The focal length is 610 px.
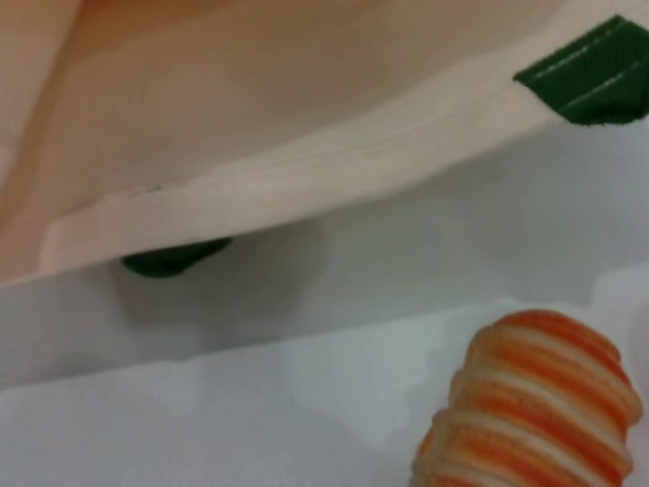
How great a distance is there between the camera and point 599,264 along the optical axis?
0.872ft

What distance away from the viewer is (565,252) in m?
0.27

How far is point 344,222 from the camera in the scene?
26.9cm

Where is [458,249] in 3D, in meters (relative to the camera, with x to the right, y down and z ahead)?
(0.055, 0.002, 0.267)

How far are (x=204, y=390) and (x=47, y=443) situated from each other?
2.30 inches

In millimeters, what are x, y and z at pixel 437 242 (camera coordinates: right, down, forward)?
(46, -1, 267)

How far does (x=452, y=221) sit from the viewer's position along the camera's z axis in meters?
0.27

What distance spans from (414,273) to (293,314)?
54mm

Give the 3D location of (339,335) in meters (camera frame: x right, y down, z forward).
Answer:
(0.003, 0.037, 0.248)

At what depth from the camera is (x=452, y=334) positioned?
249 millimetres

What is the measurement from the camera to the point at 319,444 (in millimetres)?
228

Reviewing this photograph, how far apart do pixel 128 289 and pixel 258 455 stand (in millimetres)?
86

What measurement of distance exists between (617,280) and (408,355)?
9.7 centimetres

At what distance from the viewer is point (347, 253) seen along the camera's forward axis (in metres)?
0.26

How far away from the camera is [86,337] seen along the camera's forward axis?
244 mm

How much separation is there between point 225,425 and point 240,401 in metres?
0.01

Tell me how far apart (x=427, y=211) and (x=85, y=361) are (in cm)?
15.4

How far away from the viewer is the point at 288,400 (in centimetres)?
23.5
